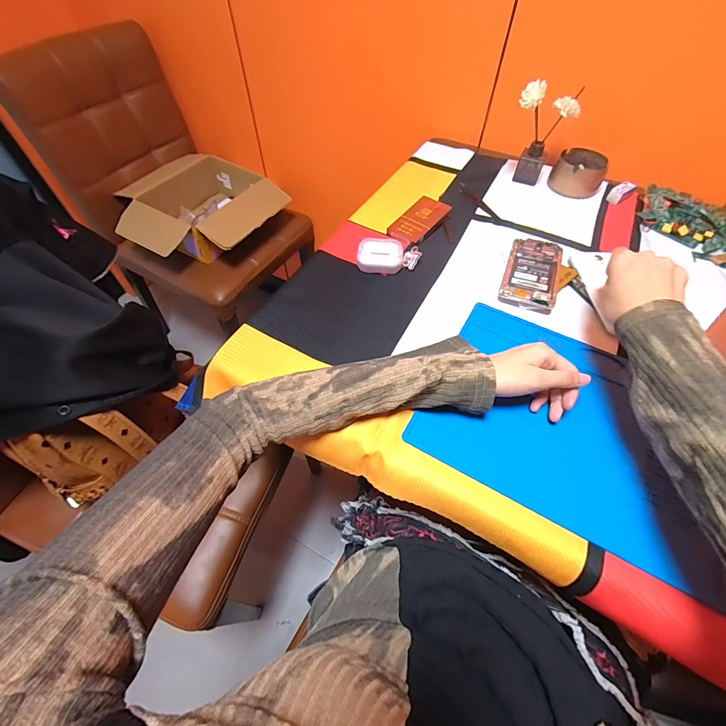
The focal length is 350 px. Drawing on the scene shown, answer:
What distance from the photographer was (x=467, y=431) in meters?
0.378

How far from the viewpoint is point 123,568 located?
0.195m

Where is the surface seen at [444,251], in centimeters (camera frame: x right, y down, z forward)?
(12.5, -17.0, 54.0)

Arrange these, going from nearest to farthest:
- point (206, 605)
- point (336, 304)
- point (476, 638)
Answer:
point (476, 638) → point (336, 304) → point (206, 605)

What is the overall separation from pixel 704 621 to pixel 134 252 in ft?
4.260

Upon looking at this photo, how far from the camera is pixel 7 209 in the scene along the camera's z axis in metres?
0.550

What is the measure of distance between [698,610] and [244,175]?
1.327 metres

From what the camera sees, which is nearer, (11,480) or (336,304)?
(336,304)

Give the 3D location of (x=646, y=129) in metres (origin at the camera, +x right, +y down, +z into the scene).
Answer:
(0.506, -0.417, 0.630)

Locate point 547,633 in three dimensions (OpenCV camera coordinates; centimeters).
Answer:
(17.0, 24.9, 32.5)

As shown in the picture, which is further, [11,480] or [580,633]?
[11,480]

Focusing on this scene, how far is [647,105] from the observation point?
61.7 cm

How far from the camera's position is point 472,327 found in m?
0.453

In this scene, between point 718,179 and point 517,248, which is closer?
point 517,248

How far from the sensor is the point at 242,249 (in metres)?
0.996

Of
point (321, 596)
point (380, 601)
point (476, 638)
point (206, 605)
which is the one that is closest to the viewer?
point (476, 638)

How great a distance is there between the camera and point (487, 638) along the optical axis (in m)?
0.315

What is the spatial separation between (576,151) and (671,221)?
207 mm

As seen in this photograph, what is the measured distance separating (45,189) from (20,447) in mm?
1163

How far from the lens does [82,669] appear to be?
0.158 m

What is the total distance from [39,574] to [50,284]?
549 millimetres

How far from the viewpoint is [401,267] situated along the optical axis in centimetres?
51.6

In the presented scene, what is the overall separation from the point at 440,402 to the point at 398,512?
0.181m
